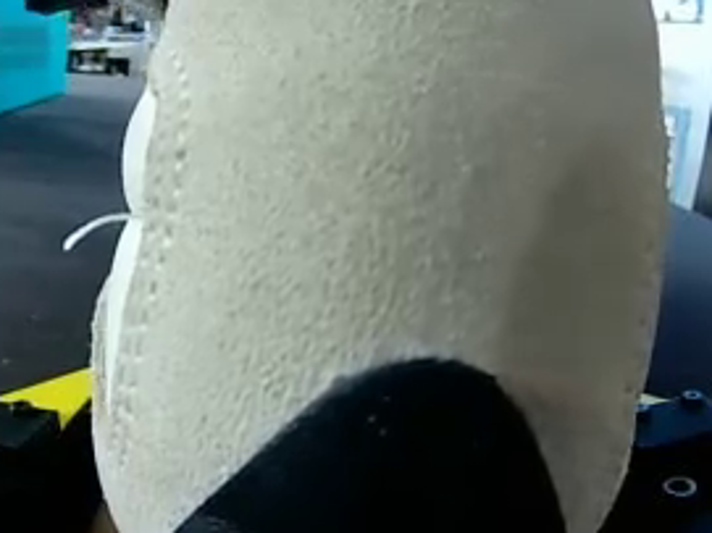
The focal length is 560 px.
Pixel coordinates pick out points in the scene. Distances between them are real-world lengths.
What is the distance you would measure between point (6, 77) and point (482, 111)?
58.5 centimetres

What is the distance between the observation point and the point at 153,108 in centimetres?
5.8

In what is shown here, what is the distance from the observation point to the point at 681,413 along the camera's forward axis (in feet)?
0.26

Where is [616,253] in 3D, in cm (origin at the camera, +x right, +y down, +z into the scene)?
(2.9, 0.0, 5.7)

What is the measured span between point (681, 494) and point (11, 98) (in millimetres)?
626

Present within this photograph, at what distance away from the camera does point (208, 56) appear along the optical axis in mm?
55

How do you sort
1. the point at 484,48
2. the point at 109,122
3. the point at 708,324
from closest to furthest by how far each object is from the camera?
1. the point at 484,48
2. the point at 708,324
3. the point at 109,122

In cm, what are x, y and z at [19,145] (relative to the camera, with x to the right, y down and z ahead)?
(-26.5, -8.5, 37.3)

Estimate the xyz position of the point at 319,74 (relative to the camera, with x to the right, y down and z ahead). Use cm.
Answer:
(-0.4, -1.9, 5.3)

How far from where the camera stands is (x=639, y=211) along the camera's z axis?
0.186 ft

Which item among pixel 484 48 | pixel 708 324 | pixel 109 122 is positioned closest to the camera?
pixel 484 48

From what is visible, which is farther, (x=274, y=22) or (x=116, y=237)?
(x=116, y=237)

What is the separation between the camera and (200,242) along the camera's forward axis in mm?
56

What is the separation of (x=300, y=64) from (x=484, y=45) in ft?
0.06

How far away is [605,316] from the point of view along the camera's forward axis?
5.7cm

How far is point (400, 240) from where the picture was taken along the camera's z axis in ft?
0.18

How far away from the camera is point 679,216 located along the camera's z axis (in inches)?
15.78

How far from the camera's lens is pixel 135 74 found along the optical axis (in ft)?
7.80

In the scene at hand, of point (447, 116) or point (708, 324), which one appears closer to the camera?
point (447, 116)

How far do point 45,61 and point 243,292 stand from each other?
681 mm

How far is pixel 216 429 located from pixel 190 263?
18 mm

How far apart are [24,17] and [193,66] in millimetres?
603

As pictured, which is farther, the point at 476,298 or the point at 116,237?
the point at 116,237
